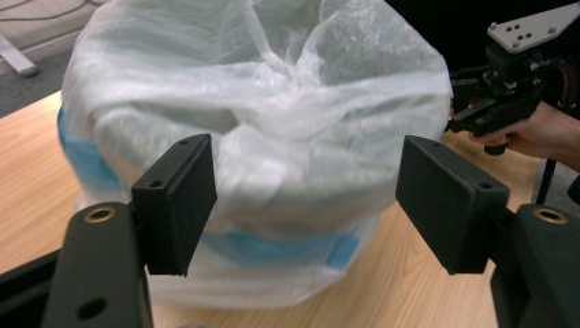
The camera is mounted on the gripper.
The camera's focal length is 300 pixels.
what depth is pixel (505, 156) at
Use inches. 16.7 inches
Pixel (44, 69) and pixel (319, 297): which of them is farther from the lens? Pixel (44, 69)
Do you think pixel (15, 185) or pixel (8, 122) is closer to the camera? Pixel (15, 185)
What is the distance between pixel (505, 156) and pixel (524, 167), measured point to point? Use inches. 1.1 inches
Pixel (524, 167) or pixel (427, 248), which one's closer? Pixel (427, 248)
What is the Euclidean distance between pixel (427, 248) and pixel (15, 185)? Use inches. 18.1 inches
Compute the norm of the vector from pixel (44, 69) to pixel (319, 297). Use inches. 64.3 inches
